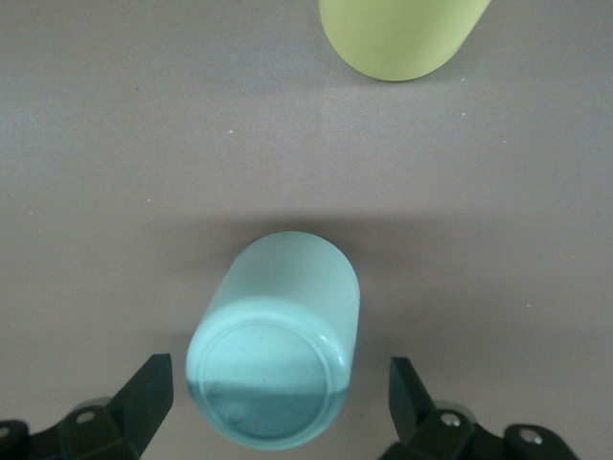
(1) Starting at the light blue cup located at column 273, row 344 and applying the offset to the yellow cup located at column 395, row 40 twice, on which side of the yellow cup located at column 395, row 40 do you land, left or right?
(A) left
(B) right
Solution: (B) right
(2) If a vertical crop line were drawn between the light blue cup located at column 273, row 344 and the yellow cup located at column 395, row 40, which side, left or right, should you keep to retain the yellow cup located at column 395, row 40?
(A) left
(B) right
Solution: (B) right
